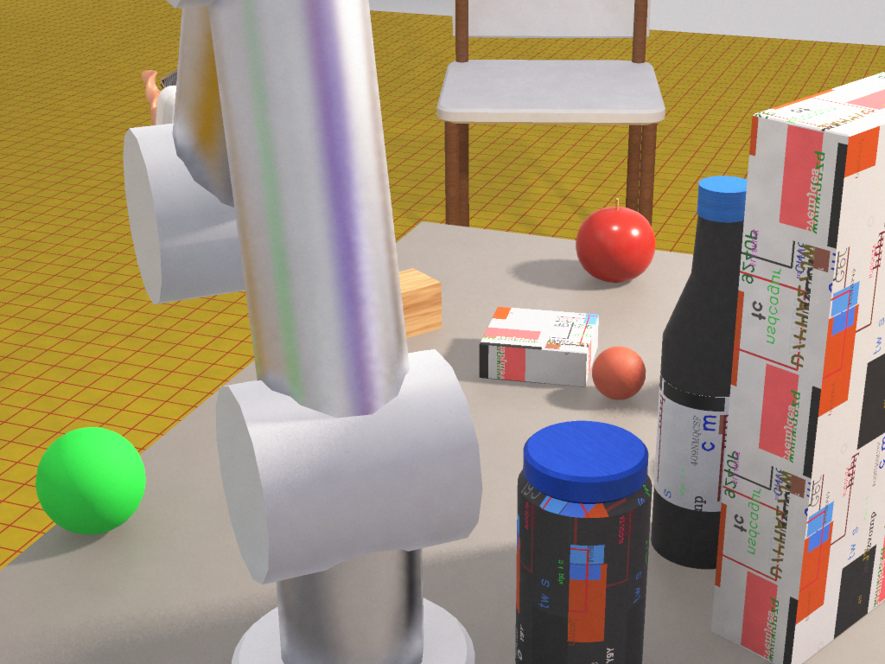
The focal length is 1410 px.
* **camera-to-point x=855, y=454 distance:** 73 cm
* **larger camera distance the box at x=539, y=347 or the ball at x=90, y=481:** The box
* **depth diff point x=79, y=181 - the bottle at x=698, y=383:** 302 cm
* **depth at point x=735, y=220:** 77 cm
* **the jar at x=582, y=545 z distance from camera:** 69 cm
* **less depth (point x=121, y=201 vs point x=580, y=586):** Point x=580, y=586
* **point x=783, y=202 ↔ the jar at x=582, y=545 distance:** 19 cm
